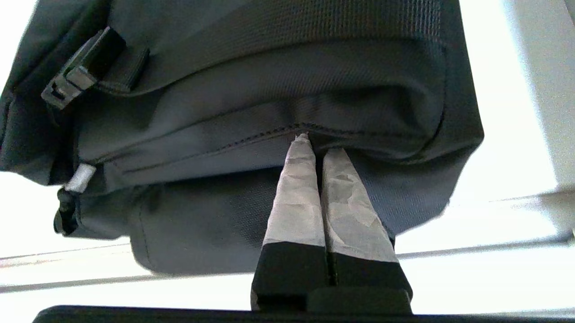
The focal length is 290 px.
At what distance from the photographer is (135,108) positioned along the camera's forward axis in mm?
191

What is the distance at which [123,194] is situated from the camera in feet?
0.72

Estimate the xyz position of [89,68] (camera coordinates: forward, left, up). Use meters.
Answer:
(0.187, 0.131, 0.061)

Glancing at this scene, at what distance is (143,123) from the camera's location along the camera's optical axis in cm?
18.6

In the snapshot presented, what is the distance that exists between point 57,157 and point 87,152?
0.153ft

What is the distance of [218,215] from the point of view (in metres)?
0.19

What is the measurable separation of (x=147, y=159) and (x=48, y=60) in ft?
0.37

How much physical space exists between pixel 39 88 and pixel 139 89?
91 millimetres

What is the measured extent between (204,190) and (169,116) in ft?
0.17

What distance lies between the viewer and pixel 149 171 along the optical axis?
196 mm

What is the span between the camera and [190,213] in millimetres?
198

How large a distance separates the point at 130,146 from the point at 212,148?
64 mm

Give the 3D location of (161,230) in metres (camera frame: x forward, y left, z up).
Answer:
(0.206, 0.092, -0.049)

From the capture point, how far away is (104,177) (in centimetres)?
21.4

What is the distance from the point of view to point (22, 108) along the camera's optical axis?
0.681 feet

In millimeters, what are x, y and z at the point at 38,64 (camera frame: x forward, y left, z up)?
(210, 184, 73)

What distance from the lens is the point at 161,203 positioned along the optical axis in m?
0.21

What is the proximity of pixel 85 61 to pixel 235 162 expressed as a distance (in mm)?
121
